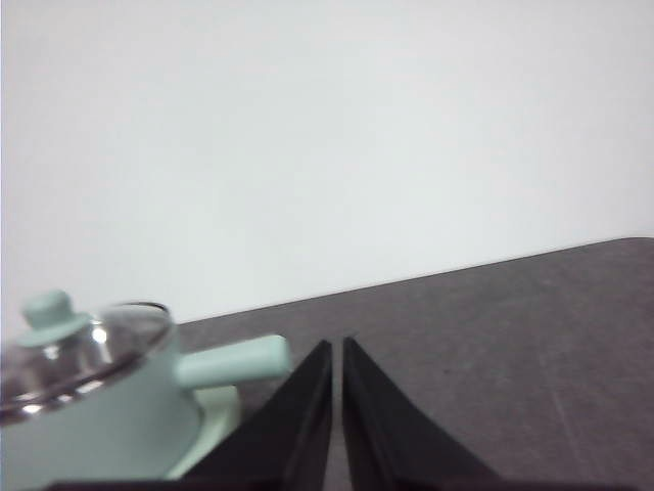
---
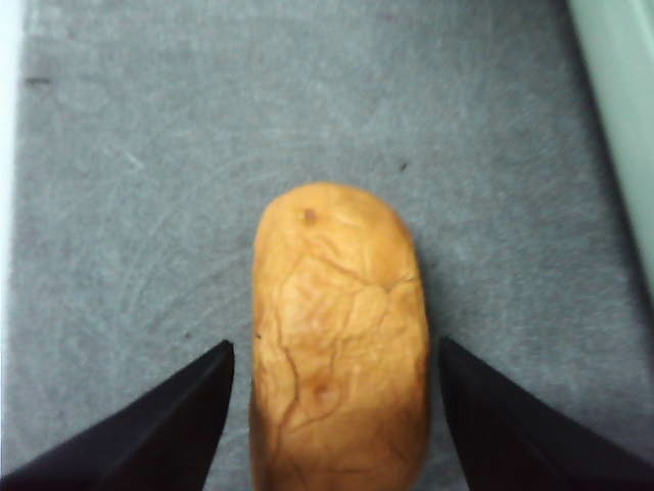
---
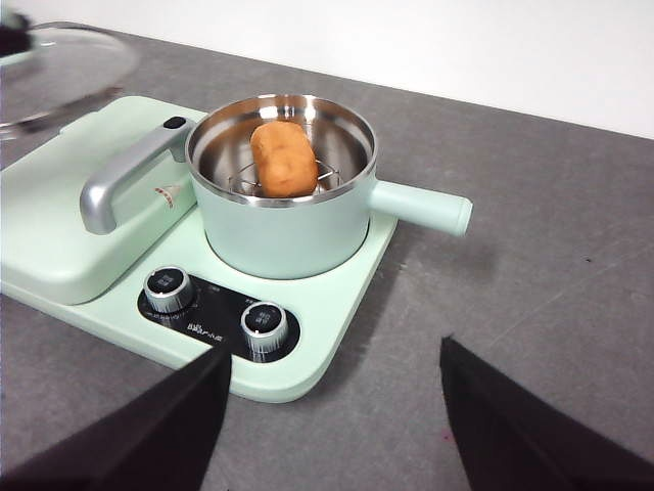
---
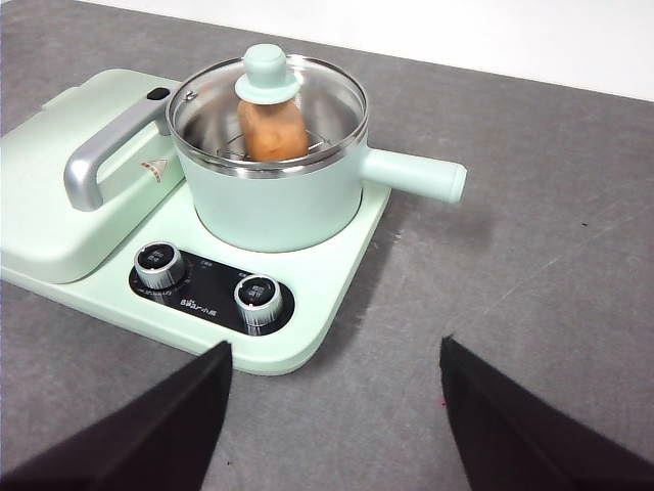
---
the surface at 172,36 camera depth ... 76.7 cm
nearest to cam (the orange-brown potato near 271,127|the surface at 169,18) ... the orange-brown potato near 271,127
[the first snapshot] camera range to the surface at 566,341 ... 48.4 cm
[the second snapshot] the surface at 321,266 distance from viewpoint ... 11.8 cm
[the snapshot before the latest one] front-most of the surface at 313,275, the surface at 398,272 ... the surface at 313,275
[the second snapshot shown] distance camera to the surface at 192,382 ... 9.6 cm
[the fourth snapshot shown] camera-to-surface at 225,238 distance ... 38.1 cm
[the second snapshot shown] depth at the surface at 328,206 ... 12.7 cm
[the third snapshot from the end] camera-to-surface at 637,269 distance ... 17.0 cm
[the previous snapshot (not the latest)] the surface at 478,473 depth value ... 9.8 cm
